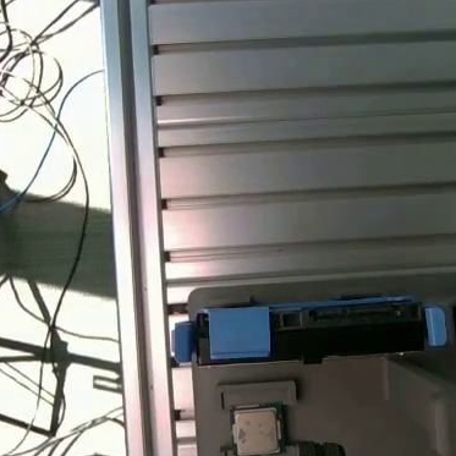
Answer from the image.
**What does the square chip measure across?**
1.3 inches

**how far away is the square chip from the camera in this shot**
13.6 inches

